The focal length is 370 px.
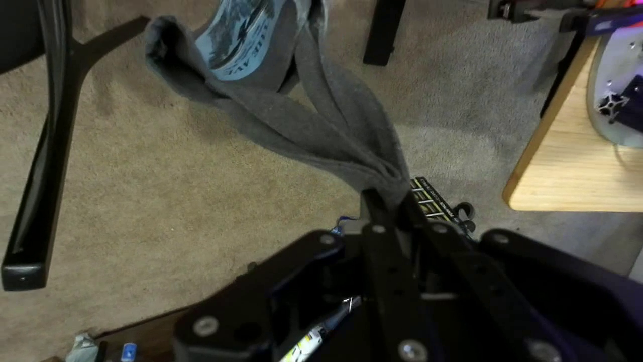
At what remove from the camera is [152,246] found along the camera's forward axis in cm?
138.9

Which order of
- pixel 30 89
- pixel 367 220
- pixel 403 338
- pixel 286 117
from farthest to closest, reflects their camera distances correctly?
pixel 30 89 > pixel 286 117 > pixel 367 220 > pixel 403 338

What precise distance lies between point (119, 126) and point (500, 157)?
55.39 inches

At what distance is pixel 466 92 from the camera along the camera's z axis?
1.314 metres

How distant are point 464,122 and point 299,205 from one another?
704 mm

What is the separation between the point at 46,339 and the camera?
1.510 metres

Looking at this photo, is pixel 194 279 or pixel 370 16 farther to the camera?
pixel 194 279

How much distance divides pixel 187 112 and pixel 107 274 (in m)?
0.751

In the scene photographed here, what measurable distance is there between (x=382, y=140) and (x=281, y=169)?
1.181 metres

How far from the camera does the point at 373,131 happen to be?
0.166 meters

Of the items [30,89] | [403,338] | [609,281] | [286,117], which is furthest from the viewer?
[30,89]

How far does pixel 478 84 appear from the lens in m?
1.306

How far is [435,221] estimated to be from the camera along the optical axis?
13.3 cm

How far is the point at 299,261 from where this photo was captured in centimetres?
10.9

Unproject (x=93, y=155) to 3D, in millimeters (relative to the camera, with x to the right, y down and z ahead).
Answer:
(-718, -83, 1147)

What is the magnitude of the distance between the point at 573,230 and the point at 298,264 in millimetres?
2239

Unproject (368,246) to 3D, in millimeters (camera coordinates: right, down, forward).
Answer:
(14, 20, 113)

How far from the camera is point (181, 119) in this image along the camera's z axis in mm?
1149

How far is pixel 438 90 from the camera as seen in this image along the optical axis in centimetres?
128.2

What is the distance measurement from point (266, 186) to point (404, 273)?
4.200 feet

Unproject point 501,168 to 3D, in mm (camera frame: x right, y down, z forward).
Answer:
(747, -55, 1555)

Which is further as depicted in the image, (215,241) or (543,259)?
(215,241)
